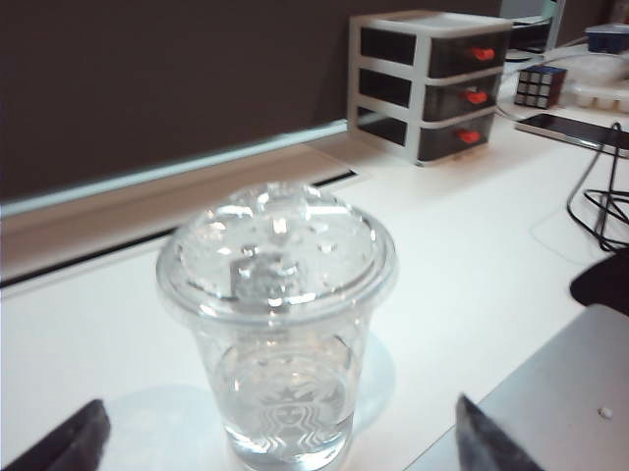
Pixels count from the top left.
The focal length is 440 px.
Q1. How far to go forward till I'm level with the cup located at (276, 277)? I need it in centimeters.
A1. Approx. 7 centimeters.

